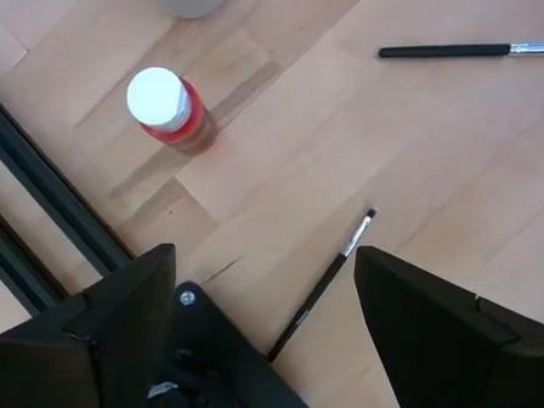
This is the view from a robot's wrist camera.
> If the robot picked up the small red white-lidded pot at (160,102), which horizontal direction would it need to carry it to reach the thin dark brush at (323,283)?
Right.
> Against the small red white-lidded pot at (160,102), is the thin dark brush at (323,283) farther from or nearer to the camera? Reply farther or closer.
Farther.
> Using the small red white-lidded pot at (160,102) as the anchor, which vertical direction in the image is the thin dark brush at (323,283)? Answer up or down.
Down.
